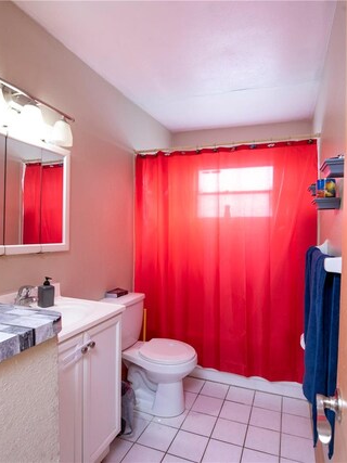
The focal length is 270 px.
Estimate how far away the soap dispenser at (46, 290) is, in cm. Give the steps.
Opposite edges: (46, 276), (45, 307)
Actual span ≈ 16.8 cm
Span in pixels = √((46 - 45)² + (307 - 276)²) = 31 px
Distance from the camera = focal length × actual span / span in pixels = 270 × 16.8 / 31 = 146.3 cm
